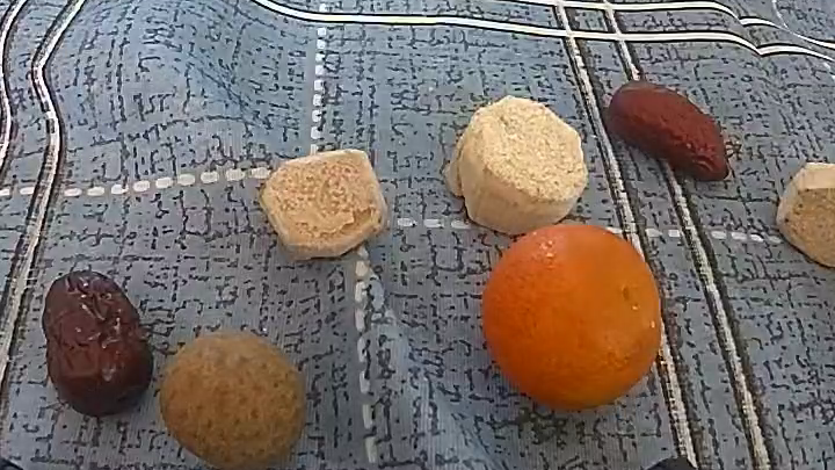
Operator: If this photo were mirrored horizontally, which would appear on the right, the dark red date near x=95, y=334 or the brown fruit near x=655, y=120?
Robot: The dark red date
Operator: Scanning the image column by column from left to right, which do you reach first, the dark red date or the brown fruit near x=655, y=120?
Robot: The dark red date
Operator: Sweeping your eyes right to left across the picture, which one do you see second, the tan round fruit near x=230, y=397 or the large orange near x=572, y=297?
Robot: The tan round fruit
Operator: Which border of the image, right or left, is nearer to the large orange near x=572, y=297?
Robot: Right
